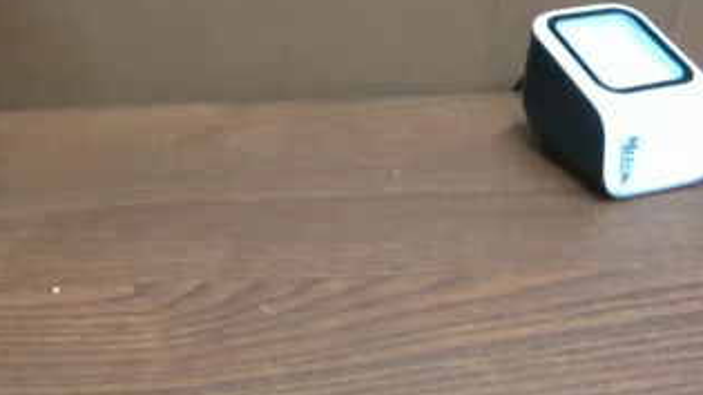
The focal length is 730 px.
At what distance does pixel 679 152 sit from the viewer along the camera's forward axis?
1.565 feet

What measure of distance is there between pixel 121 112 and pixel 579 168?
361 mm

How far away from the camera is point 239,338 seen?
1.180ft

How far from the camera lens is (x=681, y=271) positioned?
16.33 inches

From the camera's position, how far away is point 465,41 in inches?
24.31

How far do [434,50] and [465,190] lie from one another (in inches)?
7.02

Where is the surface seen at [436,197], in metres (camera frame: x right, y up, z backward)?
(0.054, 0.000, -0.482)

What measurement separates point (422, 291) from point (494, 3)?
304 millimetres

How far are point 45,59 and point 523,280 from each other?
442mm

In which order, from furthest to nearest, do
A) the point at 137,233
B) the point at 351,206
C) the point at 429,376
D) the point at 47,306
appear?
the point at 351,206 > the point at 137,233 > the point at 47,306 > the point at 429,376

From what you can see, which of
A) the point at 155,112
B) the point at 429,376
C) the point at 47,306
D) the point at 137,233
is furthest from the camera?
the point at 155,112

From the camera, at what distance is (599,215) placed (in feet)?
1.524

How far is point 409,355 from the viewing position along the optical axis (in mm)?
352

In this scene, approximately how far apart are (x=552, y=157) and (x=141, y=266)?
0.296 m

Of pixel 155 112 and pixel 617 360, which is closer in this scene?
pixel 617 360

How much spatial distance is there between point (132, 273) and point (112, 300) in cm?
2.5

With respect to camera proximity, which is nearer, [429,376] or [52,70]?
[429,376]

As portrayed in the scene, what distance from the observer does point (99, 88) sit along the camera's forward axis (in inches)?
24.44

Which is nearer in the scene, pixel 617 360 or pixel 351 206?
pixel 617 360

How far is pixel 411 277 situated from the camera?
407 millimetres

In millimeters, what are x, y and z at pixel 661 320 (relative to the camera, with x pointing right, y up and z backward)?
(154, -61, -379)

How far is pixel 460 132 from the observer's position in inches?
22.31

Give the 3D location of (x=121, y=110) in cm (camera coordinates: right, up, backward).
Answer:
(-19.6, 7.4, -60.0)
